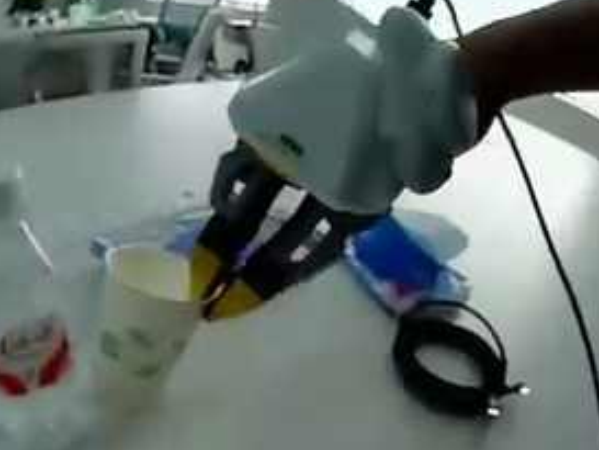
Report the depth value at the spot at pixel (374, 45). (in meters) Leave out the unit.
0.155

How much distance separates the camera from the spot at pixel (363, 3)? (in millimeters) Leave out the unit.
2658

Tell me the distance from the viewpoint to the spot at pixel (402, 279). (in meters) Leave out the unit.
0.439

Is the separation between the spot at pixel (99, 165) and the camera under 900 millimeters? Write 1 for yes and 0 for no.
1

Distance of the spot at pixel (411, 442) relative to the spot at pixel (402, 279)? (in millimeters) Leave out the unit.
179

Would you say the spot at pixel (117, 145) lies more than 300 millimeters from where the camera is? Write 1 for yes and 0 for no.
1

